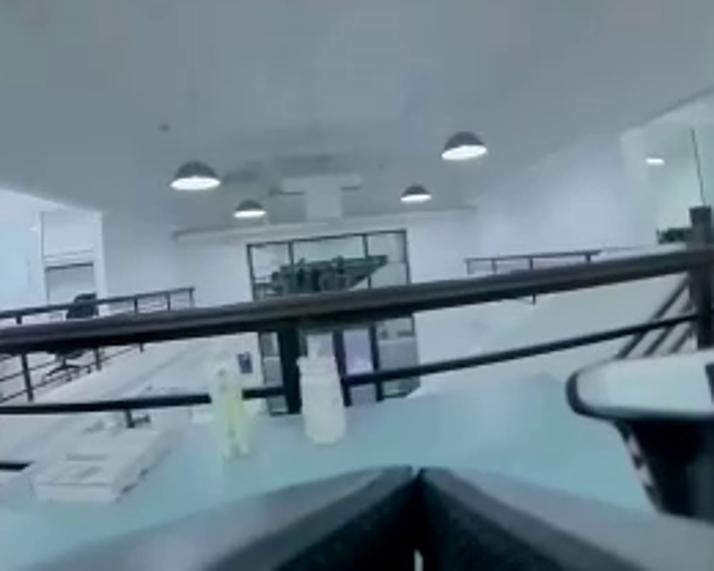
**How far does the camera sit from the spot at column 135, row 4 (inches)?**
115 in

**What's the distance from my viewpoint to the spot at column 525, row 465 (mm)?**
626 mm

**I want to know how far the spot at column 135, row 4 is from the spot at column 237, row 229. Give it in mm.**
4925 mm

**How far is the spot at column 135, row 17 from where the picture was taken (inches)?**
122 in

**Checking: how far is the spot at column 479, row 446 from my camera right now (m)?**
0.71 m

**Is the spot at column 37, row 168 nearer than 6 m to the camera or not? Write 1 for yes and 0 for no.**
1

